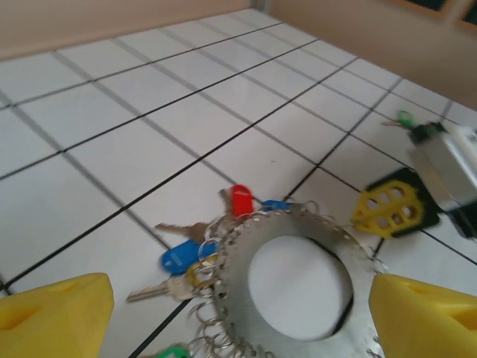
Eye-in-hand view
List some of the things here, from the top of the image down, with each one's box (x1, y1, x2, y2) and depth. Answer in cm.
1. red key tag: [231, 184, 253, 217], 28.9 cm
2. metal key: [218, 189, 233, 215], 29.7 cm
3. blue key tag: [262, 200, 297, 212], 29.8 cm
4. metal ring: [300, 201, 320, 215], 30.4 cm
5. metal ring: [204, 217, 222, 242], 26.2 cm
6. metal key: [154, 222, 209, 244], 26.1 cm
7. blue key tag: [160, 240, 217, 276], 23.7 cm
8. metal ring: [194, 266, 215, 277], 23.7 cm
9. metal key: [126, 276, 195, 303], 22.5 cm
10. metal ring: [210, 332, 233, 350], 20.5 cm

